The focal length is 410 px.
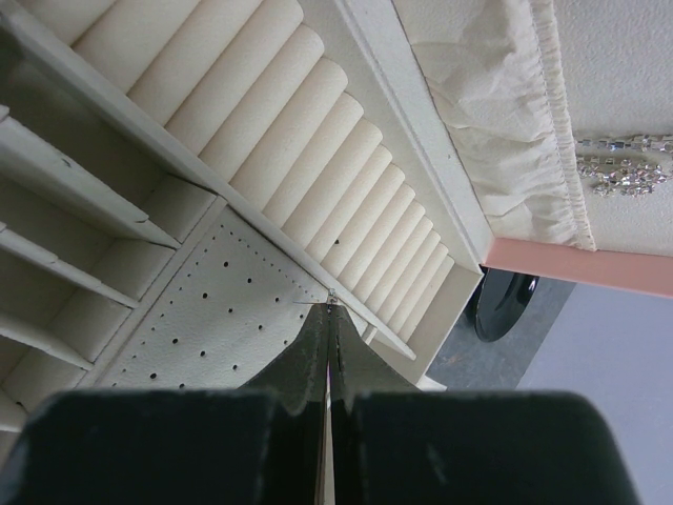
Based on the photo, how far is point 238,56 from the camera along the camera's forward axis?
0.122 metres

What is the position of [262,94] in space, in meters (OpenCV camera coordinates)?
(-0.023, -0.051, 0.131)

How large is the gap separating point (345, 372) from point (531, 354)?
2.182 ft

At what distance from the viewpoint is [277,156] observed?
0.456 feet

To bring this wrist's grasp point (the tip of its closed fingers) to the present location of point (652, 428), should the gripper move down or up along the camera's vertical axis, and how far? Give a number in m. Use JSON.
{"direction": "down", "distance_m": 0.231}

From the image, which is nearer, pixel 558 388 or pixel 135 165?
pixel 135 165

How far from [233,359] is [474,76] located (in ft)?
0.428

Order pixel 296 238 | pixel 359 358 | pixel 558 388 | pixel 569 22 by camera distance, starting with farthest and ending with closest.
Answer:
1. pixel 558 388
2. pixel 296 238
3. pixel 569 22
4. pixel 359 358

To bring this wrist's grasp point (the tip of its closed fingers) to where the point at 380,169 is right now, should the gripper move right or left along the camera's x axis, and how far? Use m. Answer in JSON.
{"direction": "right", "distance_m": 0.021}

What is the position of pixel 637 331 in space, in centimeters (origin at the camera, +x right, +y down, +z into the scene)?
(48.9, 12.7, 65.6)

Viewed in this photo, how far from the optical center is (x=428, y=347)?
0.233 metres

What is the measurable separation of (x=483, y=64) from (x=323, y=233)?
0.274 feet

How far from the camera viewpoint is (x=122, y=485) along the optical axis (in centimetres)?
3.0

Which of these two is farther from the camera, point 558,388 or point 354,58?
point 558,388

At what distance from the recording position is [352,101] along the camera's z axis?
0.509ft

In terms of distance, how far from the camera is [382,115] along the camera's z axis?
156 mm

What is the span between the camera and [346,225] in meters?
0.177

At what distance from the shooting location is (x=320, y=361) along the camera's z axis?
9.3cm

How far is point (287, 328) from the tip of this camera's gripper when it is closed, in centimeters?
2.2

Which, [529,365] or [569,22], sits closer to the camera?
[569,22]

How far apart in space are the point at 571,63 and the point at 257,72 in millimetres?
101

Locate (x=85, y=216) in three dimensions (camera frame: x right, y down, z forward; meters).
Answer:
(-0.076, -0.011, 0.124)

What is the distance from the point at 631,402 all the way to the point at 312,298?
668 millimetres

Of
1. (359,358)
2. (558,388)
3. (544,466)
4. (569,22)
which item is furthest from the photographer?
(558,388)

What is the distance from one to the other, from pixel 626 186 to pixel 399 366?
0.462 ft

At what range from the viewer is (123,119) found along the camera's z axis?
0.104 meters

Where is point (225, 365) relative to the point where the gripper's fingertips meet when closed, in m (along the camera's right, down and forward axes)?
(-0.036, 0.018, -0.005)
